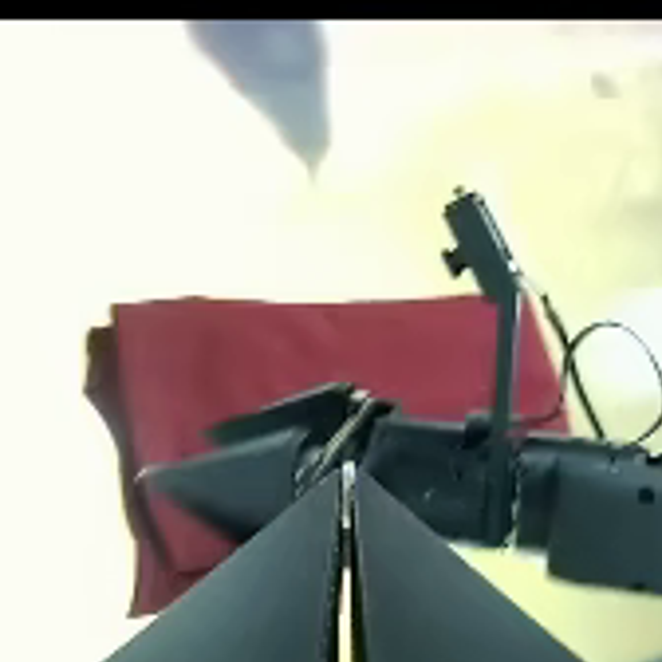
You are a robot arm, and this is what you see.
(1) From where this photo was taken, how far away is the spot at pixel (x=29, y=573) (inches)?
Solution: 20.5
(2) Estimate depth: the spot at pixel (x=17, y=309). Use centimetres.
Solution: 56.9
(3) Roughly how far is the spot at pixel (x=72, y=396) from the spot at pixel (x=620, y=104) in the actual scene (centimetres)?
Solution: 54.0
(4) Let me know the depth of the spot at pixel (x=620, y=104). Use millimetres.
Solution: 830
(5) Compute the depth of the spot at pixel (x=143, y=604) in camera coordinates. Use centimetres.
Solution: 53.8
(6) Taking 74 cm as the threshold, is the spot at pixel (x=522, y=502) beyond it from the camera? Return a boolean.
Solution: false
